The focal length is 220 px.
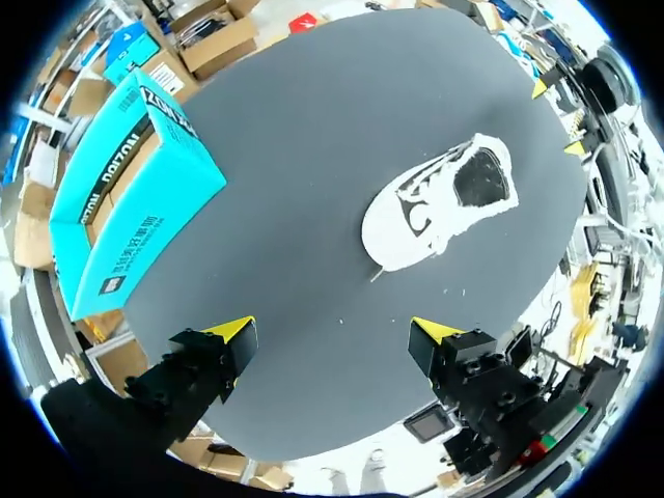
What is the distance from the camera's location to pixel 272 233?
275 millimetres

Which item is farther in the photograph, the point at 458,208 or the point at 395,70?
the point at 395,70

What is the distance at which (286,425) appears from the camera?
278 mm

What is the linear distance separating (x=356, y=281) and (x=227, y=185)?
220 mm

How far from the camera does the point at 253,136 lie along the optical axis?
275 millimetres

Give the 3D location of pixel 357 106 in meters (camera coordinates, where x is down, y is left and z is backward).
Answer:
(-0.204, -0.034, -0.277)

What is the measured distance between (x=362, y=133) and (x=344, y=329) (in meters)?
0.270

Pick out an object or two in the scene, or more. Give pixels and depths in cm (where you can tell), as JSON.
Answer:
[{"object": "teal shoebox", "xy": [123, 197]}, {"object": "sneaker", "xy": [442, 197], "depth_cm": 20.1}]

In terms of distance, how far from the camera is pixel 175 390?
4.5 centimetres

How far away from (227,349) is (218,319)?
0.778 ft

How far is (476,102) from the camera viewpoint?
28.0 centimetres

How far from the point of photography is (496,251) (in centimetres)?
28.0

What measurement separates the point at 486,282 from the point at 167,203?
453mm

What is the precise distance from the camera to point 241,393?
277 millimetres

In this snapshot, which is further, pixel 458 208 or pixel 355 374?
pixel 355 374

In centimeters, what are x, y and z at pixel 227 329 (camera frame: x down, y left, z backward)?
(4.3, 5.4, -9.6)

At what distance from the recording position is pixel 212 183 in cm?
24.6
